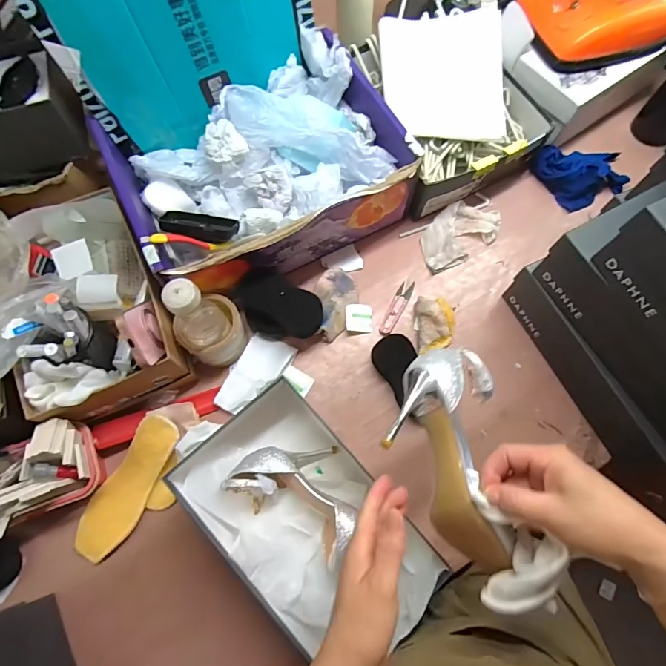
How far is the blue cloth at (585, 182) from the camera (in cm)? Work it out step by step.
Endpoints: (536, 177), (629, 177)
Actual size ~ 16.4 cm
Apparent size = 629 - 536 = 93 px
Focal length ~ 410 px
Depth = focal length * actual size / apparent size = 410 * 16.4 / 93 = 72.3 cm
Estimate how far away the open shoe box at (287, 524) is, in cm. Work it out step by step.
Endpoints: (220, 426), (399, 642)
Actual size ~ 34.0 cm
Apparent size = sqrt((399 - 220)**2 + (642 - 426)**2) = 281 px
Depth = focal length * actual size / apparent size = 410 * 34.0 / 281 = 49.6 cm
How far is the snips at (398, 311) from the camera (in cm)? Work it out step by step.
Endpoints: (412, 281), (382, 335)
Actual size ~ 9.9 cm
Apparent size = sqrt((412 - 382)**2 + (335 - 281)**2) = 62 px
Depth = focal length * actual size / apparent size = 410 * 9.9 / 62 = 65.5 cm
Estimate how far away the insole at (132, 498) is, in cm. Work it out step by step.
Endpoints: (173, 422), (84, 558)
Actual size ~ 21.9 cm
Apparent size = sqrt((173 - 84)**2 + (558 - 422)**2) = 163 px
Depth = focal length * actual size / apparent size = 410 * 21.9 / 163 = 55.1 cm
